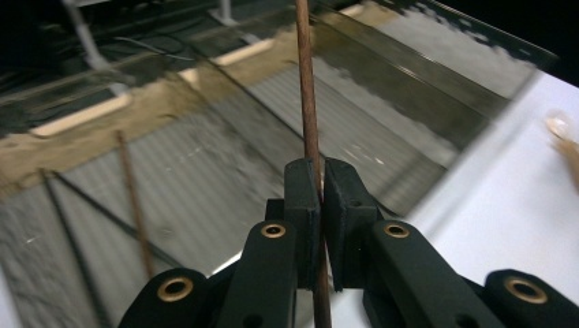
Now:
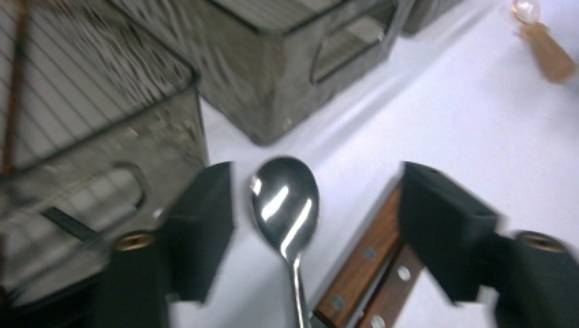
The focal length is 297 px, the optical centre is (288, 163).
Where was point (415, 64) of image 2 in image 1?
[469, 179]
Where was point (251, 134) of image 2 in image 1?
hidden
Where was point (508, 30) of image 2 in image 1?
[544, 142]
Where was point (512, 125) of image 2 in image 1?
[551, 240]
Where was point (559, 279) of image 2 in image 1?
on the gripper
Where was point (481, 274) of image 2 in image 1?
on the gripper
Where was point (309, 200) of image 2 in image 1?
hidden
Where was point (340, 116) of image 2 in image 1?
hidden
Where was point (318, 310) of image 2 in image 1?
out of view
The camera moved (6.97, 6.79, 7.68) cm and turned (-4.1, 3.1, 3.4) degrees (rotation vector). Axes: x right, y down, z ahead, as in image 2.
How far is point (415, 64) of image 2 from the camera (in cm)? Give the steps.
Match in image 1: (469, 179)
Lens distortion: small
With the camera's turn undone = (469, 179) rotated by (4.1, -3.1, -3.4) degrees = (448, 148)
Parallax in y = 148 - 64 = 84 px
Pixels from centre = 148 - 163 = -15 px
Depth = (focal length * move down - pixels from centre * move ahead) / parallax = (297 * 6.79 - (-15) * 7.68) / 84 = (2016.63 - (-115.2)) / 84 = 2131.83 / 84 = 25.4 cm
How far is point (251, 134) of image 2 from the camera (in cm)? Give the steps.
Match in image 1: hidden, so can't triangulate
Depth by eye ≈ 18.0 cm
